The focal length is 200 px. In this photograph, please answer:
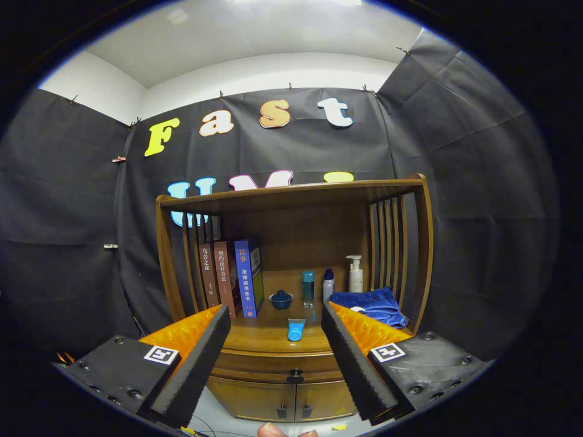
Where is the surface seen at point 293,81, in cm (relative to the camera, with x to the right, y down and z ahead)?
(4.6, -117.3, 113.5)

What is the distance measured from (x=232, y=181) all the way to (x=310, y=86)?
98.3 centimetres

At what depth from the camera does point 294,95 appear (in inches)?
42.81

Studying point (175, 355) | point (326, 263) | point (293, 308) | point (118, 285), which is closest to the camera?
point (175, 355)

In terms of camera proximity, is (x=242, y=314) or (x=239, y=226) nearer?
(x=242, y=314)

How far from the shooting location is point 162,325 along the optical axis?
96.1 cm

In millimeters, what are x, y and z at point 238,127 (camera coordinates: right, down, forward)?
(-307, -634, 1057)

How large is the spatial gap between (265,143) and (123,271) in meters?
1.299

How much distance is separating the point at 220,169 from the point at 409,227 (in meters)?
1.094

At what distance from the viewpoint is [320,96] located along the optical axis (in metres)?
1.084

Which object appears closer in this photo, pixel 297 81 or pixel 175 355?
pixel 175 355

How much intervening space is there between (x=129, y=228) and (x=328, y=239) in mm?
1206

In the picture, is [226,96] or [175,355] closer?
[175,355]

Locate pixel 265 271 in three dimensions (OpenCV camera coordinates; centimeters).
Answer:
(-9.0, 21.6, 67.9)

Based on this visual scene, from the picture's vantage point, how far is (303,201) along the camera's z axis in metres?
0.509

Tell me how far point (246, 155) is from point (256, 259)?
0.712 m

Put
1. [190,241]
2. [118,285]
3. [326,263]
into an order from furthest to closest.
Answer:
[118,285]
[326,263]
[190,241]

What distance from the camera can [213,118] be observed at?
3.524ft

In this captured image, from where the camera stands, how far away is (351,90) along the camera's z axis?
3.592ft

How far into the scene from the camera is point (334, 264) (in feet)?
2.192

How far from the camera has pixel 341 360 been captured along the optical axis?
0.265 ft

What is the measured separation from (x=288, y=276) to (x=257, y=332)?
0.285 meters

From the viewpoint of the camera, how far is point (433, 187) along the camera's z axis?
2.650 feet
